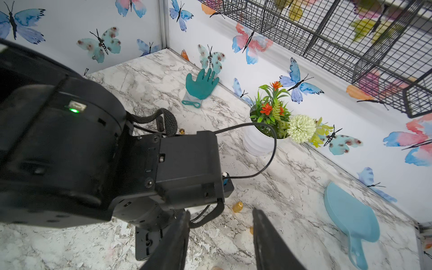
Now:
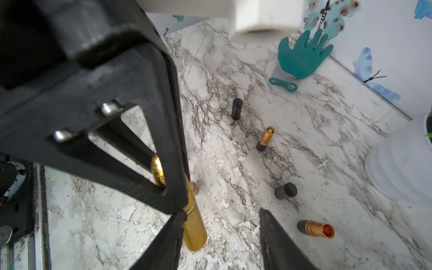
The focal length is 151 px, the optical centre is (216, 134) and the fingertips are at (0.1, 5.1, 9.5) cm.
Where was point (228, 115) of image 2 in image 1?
[155, 129]
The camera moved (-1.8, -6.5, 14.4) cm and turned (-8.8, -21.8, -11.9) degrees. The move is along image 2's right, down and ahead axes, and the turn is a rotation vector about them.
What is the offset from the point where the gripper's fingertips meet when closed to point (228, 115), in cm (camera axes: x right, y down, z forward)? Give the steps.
Same point in image 1: (155, 129)
Lens distortion: small
Corrected for the turn = (155, 129) rotated by (8.8, 21.8, 11.9) degrees = (219, 100)
Shift in y = 100 - 115 = -15 px
Pixels from centre = 100 - 134 = -34 px
Depth = (focal length * move down - pixels from centre * move ahead) / shift = (151 * (-6.5) - (-34) * 14.4) / (-15) = (-981.5 - (-489.6)) / (-15) = -491.9 / (-15) = 32.8 cm
Right of the camera: about 2.5 cm
Down from the camera: about -3.8 cm
Offset = (right, down, depth) - fingertips = (2.5, -3.8, 32.8) - (0.1, 5.1, 9.5) = (2.4, -8.9, 23.3) cm
Between the fingers? no
